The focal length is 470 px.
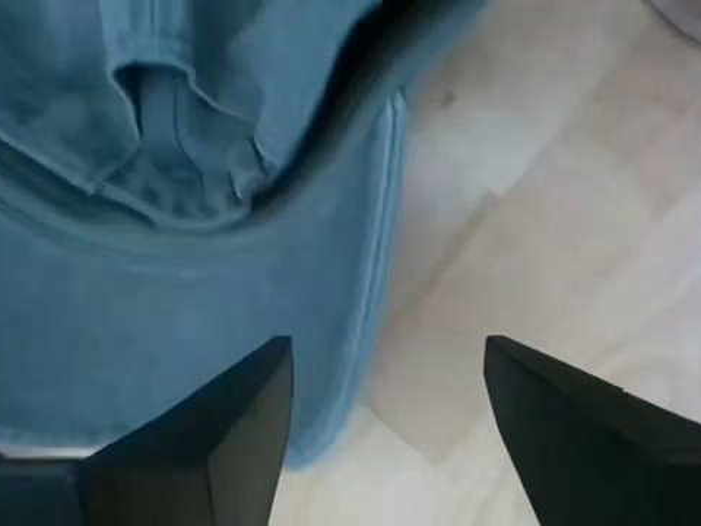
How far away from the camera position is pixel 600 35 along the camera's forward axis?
168 millimetres

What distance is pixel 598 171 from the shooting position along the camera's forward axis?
6.69 inches

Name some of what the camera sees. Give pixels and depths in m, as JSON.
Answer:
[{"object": "blue-grey denim hat", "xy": [119, 205], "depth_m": 0.158}]

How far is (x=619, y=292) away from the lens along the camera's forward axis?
17.2 cm

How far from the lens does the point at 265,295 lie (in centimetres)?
16.6

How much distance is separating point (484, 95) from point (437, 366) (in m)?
0.101

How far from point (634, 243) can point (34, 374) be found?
0.701 ft

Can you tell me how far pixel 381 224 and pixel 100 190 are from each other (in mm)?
93

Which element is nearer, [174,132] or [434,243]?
[174,132]

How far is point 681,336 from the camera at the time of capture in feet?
0.560

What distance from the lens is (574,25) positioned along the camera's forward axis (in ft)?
0.554

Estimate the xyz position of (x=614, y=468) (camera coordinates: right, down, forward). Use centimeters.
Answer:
(3.5, 2.7, 6.3)

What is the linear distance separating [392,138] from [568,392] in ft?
0.307

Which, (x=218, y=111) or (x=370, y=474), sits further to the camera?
(x=370, y=474)

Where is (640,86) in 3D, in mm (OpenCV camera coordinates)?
(102, -62, 167)

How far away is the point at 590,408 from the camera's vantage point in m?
0.069

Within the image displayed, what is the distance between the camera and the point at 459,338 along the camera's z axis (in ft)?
0.584

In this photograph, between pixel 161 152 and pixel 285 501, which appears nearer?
pixel 161 152
